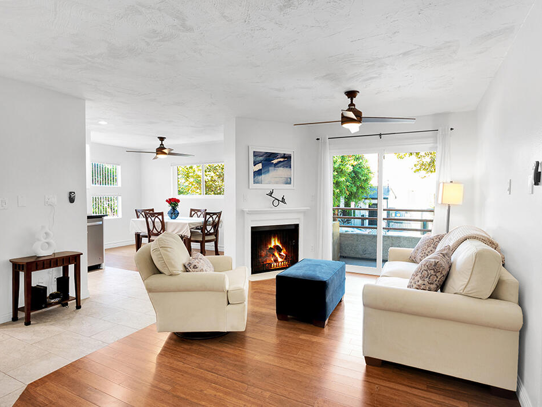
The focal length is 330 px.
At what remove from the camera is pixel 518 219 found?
2326 millimetres

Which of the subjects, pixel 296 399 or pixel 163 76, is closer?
pixel 296 399

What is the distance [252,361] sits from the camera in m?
2.65

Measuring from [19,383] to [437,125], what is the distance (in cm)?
558

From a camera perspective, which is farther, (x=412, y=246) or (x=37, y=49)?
(x=412, y=246)

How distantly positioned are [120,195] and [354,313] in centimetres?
689

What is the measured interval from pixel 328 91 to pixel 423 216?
2660mm

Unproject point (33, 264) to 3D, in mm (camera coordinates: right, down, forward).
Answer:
(-2457, 627, 3429)

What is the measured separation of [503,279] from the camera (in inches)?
88.7

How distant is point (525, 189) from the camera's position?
85.2 inches

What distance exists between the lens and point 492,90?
3443mm

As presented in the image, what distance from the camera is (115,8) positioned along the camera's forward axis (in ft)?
6.94

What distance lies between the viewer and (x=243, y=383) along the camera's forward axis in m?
2.35

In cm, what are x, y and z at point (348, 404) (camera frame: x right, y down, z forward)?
(50, 130, 211)

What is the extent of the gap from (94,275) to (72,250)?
1467 millimetres

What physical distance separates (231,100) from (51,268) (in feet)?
9.44

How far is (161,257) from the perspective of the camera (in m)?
2.88

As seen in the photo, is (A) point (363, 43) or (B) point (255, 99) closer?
(A) point (363, 43)

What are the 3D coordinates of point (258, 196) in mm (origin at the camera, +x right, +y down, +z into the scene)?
(-211, -120, 5414)

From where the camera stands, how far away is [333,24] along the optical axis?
2296 mm

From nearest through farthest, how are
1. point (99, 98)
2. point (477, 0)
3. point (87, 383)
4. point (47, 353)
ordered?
point (477, 0)
point (87, 383)
point (47, 353)
point (99, 98)

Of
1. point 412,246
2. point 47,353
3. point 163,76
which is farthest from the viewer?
point 412,246

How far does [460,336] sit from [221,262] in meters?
2.38
